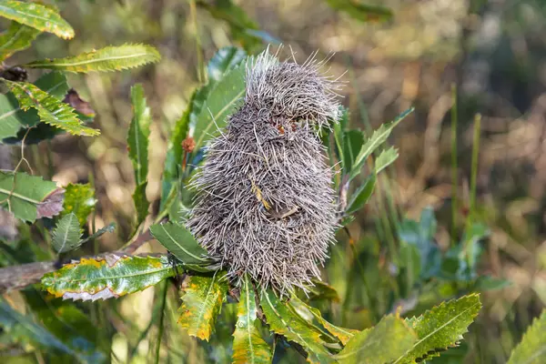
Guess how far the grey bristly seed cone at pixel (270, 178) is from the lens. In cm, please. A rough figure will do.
Depth: 44 centimeters.
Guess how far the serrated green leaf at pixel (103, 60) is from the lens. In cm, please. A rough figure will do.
Depth: 48 centimeters.
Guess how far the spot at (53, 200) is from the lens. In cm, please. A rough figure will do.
Depth: 47 centimeters.
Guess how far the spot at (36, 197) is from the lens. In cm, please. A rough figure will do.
Depth: 46 centimeters.
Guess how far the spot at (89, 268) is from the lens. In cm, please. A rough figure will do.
Depth: 44 centimeters.
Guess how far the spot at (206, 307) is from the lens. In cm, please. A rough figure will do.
Depth: 43 centimeters.
